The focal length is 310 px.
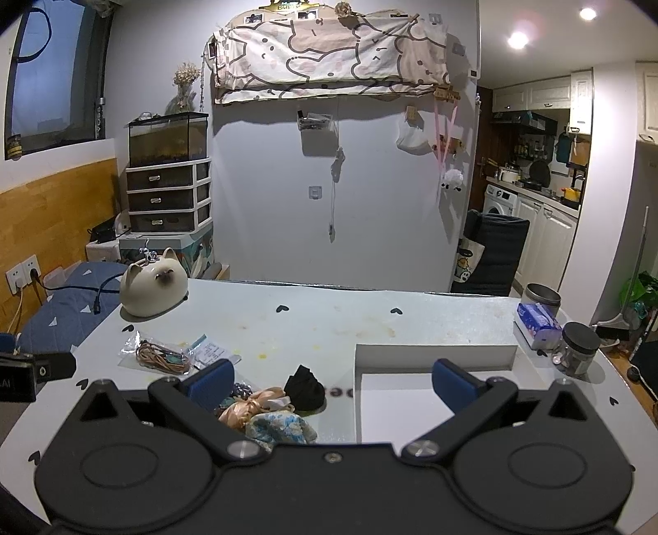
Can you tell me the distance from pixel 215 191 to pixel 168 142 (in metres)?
0.339

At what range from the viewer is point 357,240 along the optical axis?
135.7 cm

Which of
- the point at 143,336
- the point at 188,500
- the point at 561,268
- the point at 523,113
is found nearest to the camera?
the point at 188,500

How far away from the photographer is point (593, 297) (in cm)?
142.2

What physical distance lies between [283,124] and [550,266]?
2.110 metres

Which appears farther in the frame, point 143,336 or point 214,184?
point 214,184

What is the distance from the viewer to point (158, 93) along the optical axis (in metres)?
1.028

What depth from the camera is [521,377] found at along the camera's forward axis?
1.552ft

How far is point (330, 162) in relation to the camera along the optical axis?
120.7 centimetres

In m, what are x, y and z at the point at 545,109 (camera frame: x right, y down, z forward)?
(1.829, -1.540, 1.870)

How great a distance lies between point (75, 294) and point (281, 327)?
0.799 metres

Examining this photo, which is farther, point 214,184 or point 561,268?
point 561,268

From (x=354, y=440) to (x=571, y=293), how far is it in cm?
205.7

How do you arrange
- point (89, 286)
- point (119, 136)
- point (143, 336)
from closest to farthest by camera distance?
point (143, 336)
point (89, 286)
point (119, 136)

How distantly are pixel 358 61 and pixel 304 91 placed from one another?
0.827 feet

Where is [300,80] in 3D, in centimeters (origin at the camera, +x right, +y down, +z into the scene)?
(-14.1, -80.9, 100.1)

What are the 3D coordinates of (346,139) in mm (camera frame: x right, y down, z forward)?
(45, -602, 1160)

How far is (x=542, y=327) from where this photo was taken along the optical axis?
54.7 cm

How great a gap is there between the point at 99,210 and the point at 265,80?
96.0 cm

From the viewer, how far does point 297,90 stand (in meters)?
1.029

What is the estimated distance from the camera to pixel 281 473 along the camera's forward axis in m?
0.049

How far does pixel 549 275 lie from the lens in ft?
6.425

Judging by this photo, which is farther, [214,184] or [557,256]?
[557,256]
